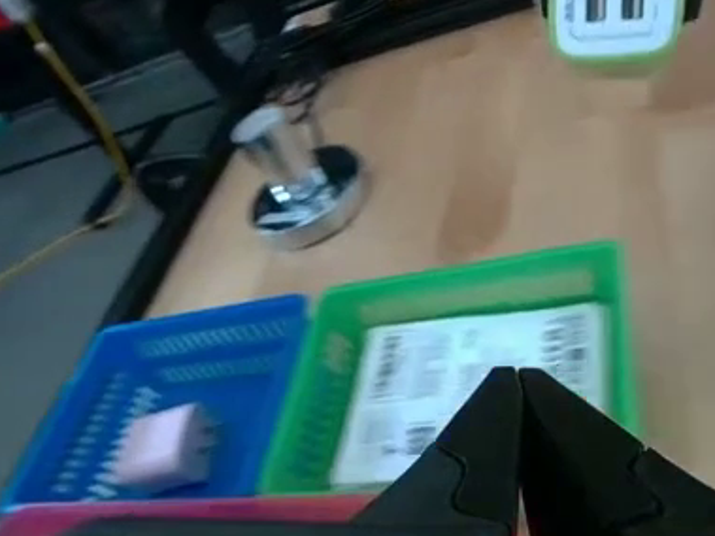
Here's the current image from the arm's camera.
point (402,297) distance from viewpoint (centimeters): 30.6
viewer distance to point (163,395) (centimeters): 40.2
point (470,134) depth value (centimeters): 45.7
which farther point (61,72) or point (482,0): point (61,72)
